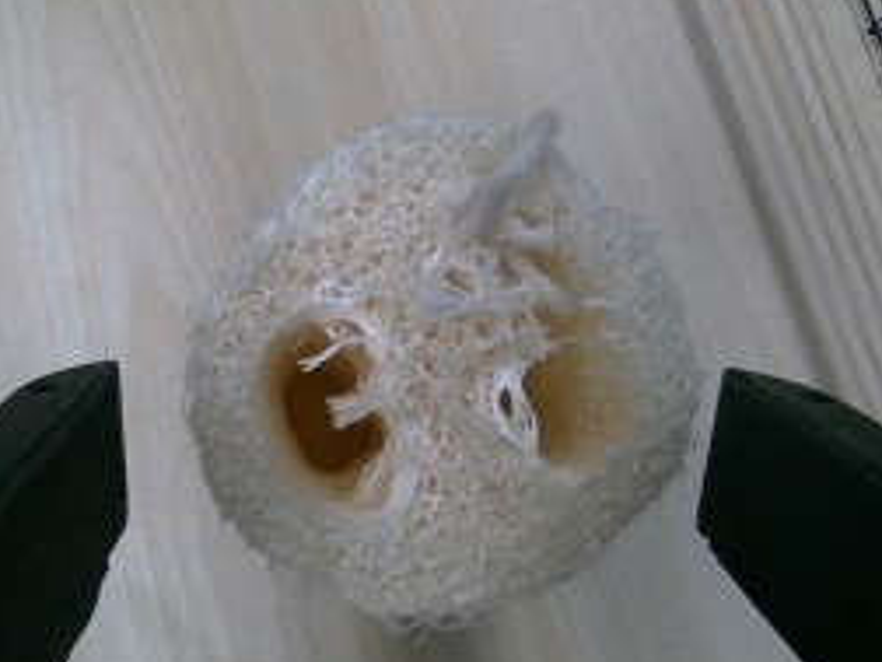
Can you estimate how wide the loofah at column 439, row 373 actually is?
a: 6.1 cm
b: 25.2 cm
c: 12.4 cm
a
